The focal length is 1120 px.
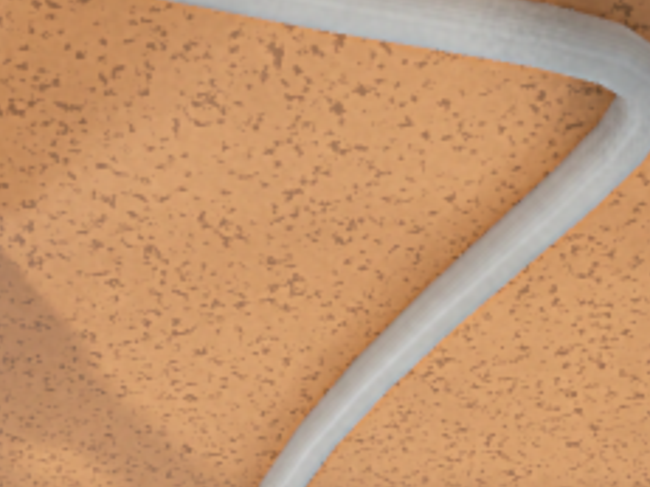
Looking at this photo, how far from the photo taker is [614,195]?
127mm

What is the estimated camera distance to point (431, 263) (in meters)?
0.137

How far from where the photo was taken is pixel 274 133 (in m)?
0.119

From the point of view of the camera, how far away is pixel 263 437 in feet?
0.560

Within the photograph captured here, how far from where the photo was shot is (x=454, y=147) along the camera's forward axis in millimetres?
121

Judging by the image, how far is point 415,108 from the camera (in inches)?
4.58

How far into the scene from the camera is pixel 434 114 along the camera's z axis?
0.117 meters

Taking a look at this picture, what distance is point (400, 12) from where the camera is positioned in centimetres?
9.9
